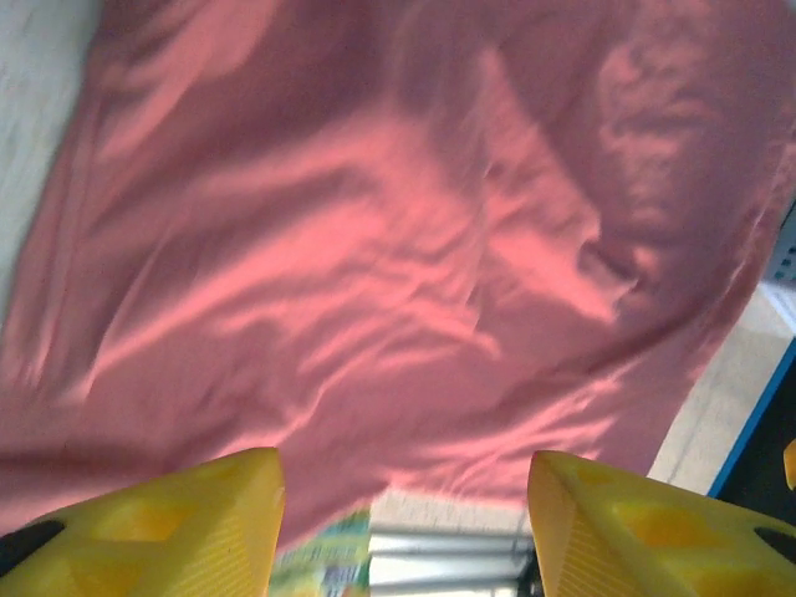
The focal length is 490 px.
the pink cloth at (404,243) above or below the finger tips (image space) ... above
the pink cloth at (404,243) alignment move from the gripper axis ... left: 0.1 centimetres / down: 2.8 centimetres
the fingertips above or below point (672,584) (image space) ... above
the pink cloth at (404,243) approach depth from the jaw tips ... 20.0 centimetres
